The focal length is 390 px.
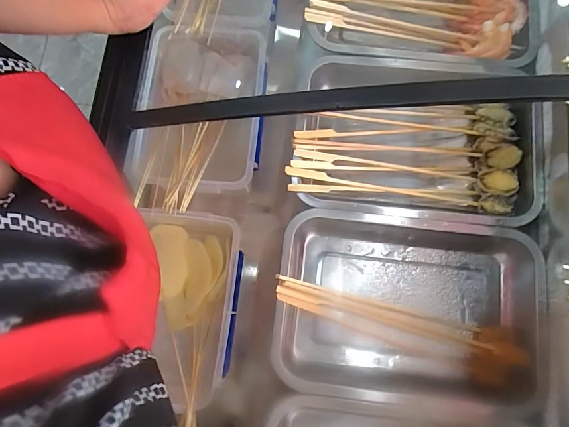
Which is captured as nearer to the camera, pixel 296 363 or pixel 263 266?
pixel 296 363

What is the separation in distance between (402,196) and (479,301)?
16.7 centimetres

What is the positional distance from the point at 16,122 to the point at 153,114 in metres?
0.208

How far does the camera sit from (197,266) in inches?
21.92

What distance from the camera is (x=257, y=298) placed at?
2.208 feet

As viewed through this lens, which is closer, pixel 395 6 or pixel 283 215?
pixel 395 6

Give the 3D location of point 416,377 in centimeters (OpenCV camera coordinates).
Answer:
(16.5, 20.4, 47.9)

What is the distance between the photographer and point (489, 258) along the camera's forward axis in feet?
1.657

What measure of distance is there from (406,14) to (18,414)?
0.591 m

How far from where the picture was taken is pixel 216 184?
54.4 cm

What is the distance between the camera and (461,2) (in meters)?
0.534

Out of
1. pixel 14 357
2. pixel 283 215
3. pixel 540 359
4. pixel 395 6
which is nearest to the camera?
pixel 14 357

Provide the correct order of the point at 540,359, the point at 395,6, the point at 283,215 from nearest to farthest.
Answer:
the point at 540,359
the point at 395,6
the point at 283,215

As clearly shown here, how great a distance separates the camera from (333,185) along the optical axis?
1.609 feet

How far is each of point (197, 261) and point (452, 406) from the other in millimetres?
377

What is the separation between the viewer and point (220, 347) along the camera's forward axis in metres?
0.508

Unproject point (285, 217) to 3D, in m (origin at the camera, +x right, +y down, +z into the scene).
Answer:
(0.002, 0.007, 0.637)

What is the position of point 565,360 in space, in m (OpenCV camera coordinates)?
(0.314, 0.164, 0.431)

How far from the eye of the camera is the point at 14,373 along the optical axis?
0.657ft

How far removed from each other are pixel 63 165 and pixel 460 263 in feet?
1.529

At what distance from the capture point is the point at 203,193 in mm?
634

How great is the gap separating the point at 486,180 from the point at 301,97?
28.0 cm
